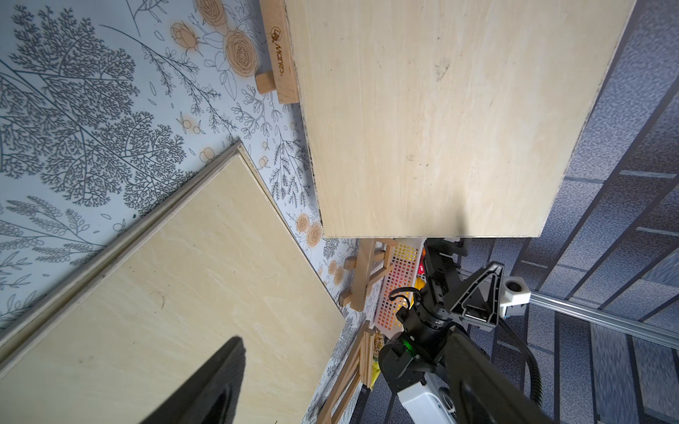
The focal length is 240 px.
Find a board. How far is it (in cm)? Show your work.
Pixel: (449, 93)
Edges: (303, 118), (586, 118)
Apparent size = 586 - 303 = 283 px
Actual size ≈ 28.8 cm
Depth = focal length * actual size / apparent size = 240 * 28.8 / 283 = 24.4 cm
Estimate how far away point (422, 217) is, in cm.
31.9
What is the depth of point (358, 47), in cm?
23.1
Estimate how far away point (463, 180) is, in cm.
28.6
